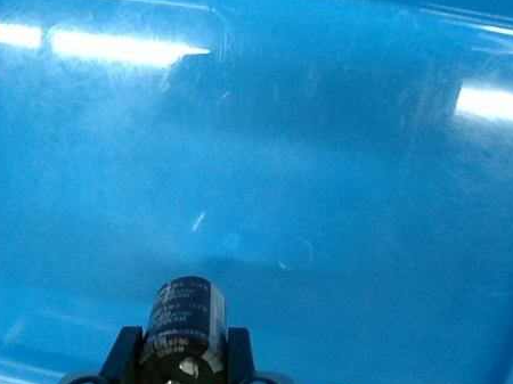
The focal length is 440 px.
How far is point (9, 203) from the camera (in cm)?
20.5
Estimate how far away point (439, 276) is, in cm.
19.8
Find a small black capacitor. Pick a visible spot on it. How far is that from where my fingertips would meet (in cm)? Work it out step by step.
Where the fingertips would meet: at (183, 369), depth ≈ 16.4 cm
Small black capacitor: at (181, 334), depth ≈ 13.7 cm
Forward = object depth - fingertip depth = 13.7 - 16.4 = -2.7 cm
Right of the fingertips ≈ 0.1 cm
Down from the fingertips ≈ -2.1 cm
Distance = √(forward² + right² + down²) = √((-2.7)² + 0.1² + (-2.1)²) = 3.4 cm
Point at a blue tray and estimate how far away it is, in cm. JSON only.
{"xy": [242, 128], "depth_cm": 18.6}
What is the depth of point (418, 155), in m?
0.184
